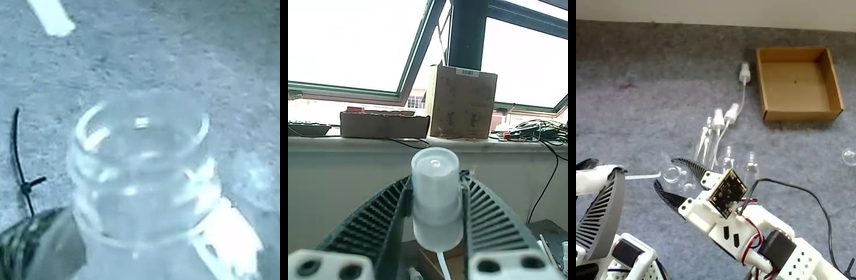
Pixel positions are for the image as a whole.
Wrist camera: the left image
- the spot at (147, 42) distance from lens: 48 centimetres
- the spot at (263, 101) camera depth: 42 centimetres
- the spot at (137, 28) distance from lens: 50 centimetres
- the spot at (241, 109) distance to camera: 42 centimetres
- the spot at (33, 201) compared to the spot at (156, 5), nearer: The spot at (33, 201)
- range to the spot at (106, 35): 49 centimetres
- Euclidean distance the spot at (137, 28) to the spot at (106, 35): 3 centimetres
